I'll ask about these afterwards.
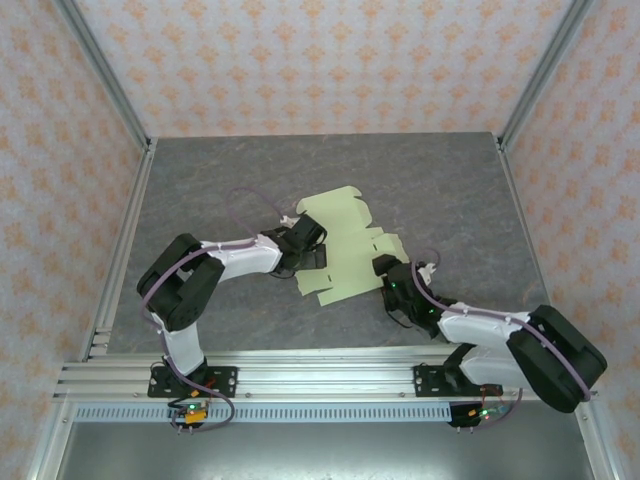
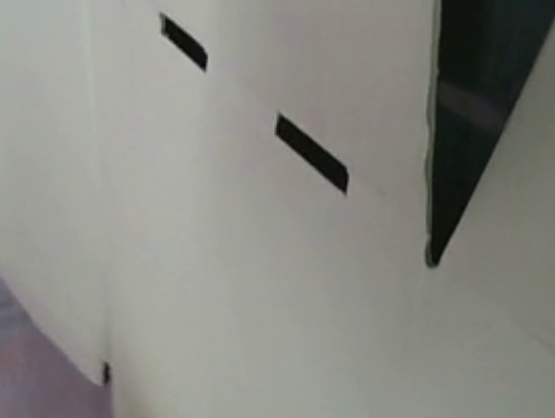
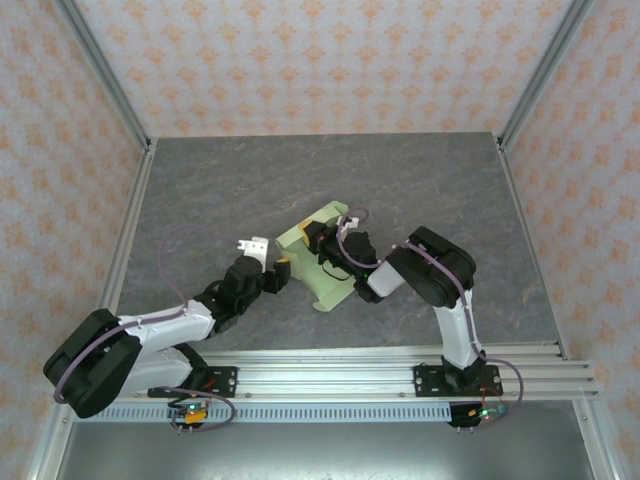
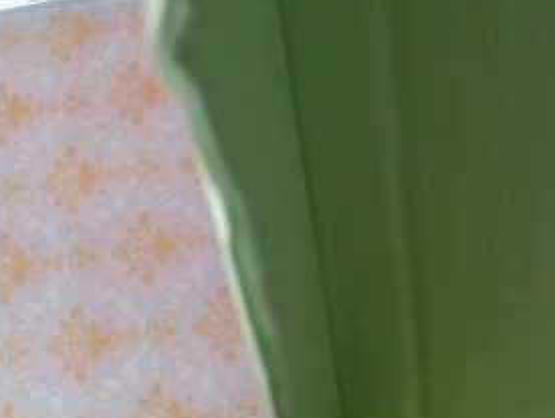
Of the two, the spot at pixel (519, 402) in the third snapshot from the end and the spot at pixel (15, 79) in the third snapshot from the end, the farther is the spot at pixel (15, 79) in the third snapshot from the end.
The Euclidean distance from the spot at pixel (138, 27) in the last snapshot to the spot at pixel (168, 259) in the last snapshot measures 0.219 metres.
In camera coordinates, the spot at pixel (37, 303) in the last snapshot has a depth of 0.684 metres.
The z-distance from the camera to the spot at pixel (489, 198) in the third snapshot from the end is 0.091 metres.
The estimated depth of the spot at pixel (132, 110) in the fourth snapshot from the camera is 0.713 metres.
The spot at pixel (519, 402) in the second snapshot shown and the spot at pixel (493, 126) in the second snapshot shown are 0.038 metres apart.
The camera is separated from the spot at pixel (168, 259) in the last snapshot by 0.676 metres.
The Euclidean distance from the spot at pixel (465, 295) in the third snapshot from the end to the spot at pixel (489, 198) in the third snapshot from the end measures 0.013 metres.
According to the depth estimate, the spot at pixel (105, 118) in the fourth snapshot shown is 0.714 metres from the camera.
